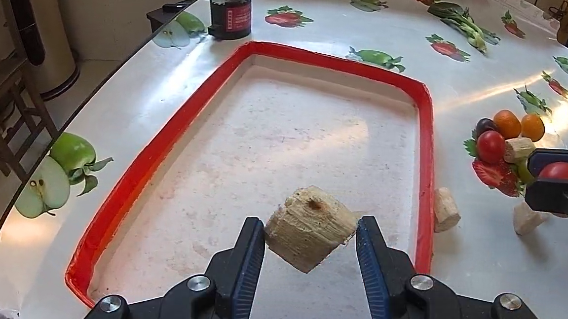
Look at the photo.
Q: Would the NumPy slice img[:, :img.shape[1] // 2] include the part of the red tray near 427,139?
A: no
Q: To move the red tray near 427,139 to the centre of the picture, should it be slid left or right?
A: left
